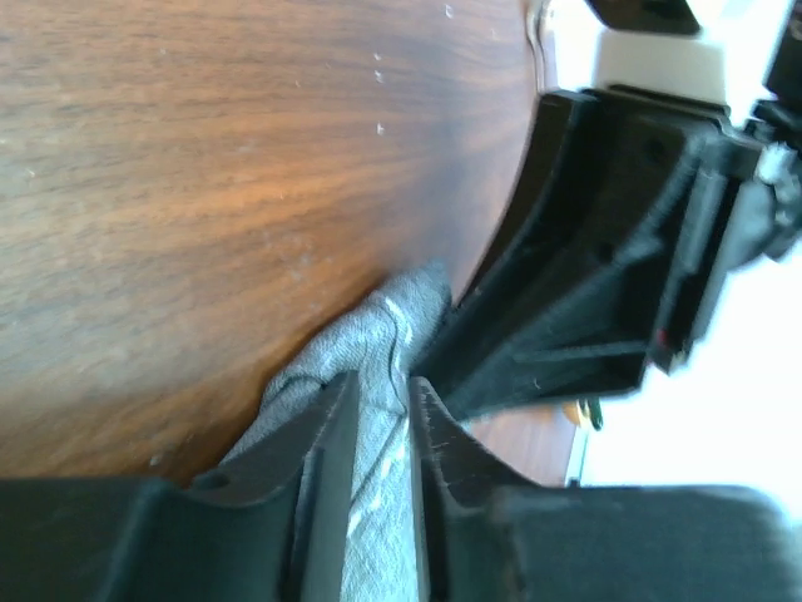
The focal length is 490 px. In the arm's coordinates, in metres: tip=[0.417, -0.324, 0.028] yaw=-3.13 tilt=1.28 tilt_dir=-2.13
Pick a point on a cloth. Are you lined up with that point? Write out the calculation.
Cloth: at (377, 341)
Where the gripper would land if lowered straight down: (360, 384)
Error right in the image ≈ 0.007 m
Error up in the image ≈ 0.013 m
Image right, in the arm's axes = (cos(yaw), sin(yaw)) = (cos(-3.13), sin(-3.13)) = (-1.000, -0.012)
Image up, in the arm's axes = (-sin(yaw), cos(yaw)) = (0.012, -1.000)
Move = error right × image right + error up × image up = 0.007 × (-1.000, -0.012) + 0.013 × (0.012, -1.000) = (-0.007, -0.013) m
Target = tip + move = (0.417, -0.324) + (-0.007, -0.013) = (0.410, -0.337) m
Distance to move = √((-0.007)² + (-0.013)²) = 0.015 m
Lined up (within 0.02 m)? 0.015 < 0.02, so yes
